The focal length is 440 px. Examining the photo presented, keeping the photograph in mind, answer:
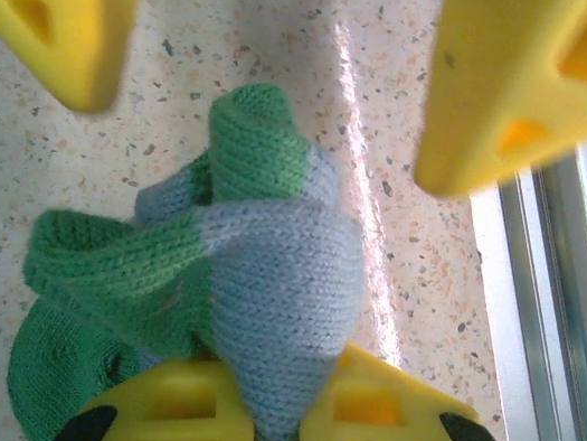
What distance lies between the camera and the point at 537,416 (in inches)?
7.04

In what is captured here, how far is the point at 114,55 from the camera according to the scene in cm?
6.4

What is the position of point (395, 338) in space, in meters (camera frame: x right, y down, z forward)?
(0.034, 0.039, 0.148)

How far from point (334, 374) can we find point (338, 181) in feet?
0.104

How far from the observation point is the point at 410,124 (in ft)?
0.500

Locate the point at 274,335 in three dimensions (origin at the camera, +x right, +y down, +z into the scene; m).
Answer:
(-0.003, 0.016, 0.061)

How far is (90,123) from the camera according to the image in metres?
0.131

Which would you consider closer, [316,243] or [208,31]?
[316,243]

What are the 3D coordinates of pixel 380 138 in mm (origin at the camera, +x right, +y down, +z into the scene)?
(30, -28, 150)

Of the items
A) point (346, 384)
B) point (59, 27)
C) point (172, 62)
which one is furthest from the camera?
point (172, 62)

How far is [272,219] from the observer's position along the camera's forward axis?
60 mm

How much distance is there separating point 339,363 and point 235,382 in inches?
0.75

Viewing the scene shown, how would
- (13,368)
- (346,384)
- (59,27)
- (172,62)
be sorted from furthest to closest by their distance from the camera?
(172,62) → (13,368) → (346,384) → (59,27)

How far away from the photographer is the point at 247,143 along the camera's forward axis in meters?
0.063

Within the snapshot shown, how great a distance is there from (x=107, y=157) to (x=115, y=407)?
0.089m

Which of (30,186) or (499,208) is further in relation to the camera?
(499,208)

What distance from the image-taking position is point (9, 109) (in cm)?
12.6

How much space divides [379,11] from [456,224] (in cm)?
7.9

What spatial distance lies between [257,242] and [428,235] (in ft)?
0.343

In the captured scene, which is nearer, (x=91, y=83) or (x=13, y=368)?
(x=91, y=83)

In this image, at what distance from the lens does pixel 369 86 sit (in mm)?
150

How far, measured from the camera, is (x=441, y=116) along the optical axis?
0.069 meters
